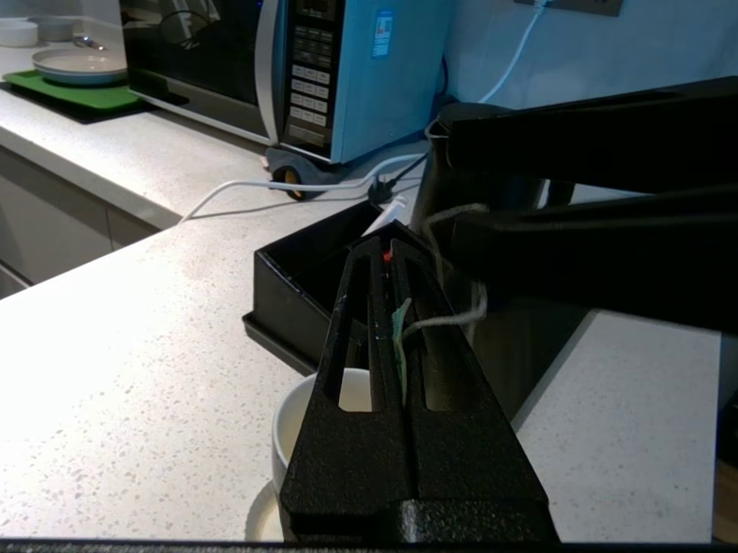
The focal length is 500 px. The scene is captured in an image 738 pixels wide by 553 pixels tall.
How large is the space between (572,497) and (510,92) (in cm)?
76.5

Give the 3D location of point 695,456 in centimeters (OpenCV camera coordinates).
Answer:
(27.2, 15.1, 42.9)

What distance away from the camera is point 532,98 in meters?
0.925

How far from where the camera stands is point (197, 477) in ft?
1.129

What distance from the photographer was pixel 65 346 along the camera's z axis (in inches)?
16.66

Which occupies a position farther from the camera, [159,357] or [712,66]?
[712,66]

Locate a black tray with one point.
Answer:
(303, 269)

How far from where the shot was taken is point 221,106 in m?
0.819

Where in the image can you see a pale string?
(458,319)

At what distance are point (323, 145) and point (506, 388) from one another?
46.3 centimetres

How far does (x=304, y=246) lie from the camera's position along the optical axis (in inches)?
18.18

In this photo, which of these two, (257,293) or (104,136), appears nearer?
(257,293)

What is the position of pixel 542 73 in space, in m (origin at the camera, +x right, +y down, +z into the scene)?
(0.304, -0.359, 0.900)

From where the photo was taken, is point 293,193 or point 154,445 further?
point 293,193

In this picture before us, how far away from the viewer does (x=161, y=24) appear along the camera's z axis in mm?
819

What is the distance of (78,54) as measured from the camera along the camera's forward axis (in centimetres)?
104.4

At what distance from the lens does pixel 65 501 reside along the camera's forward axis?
31.4 centimetres

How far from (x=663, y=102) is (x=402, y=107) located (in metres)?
0.799

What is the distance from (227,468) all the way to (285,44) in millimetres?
586
